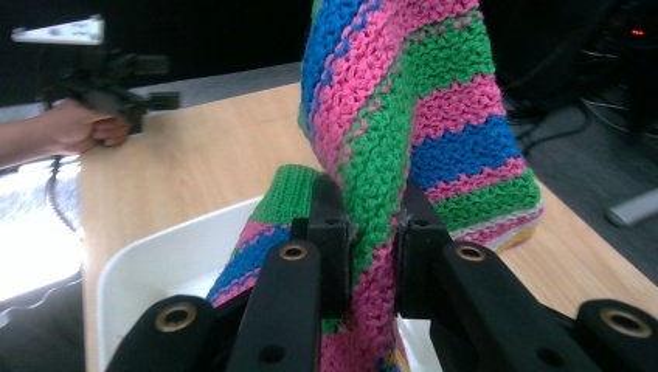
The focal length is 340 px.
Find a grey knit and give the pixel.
There isn't a grey knit in this view.

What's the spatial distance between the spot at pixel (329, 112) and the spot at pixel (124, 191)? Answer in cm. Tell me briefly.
Straight line: 44.3 cm.

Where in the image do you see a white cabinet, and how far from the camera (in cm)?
I can't find the white cabinet in this picture.

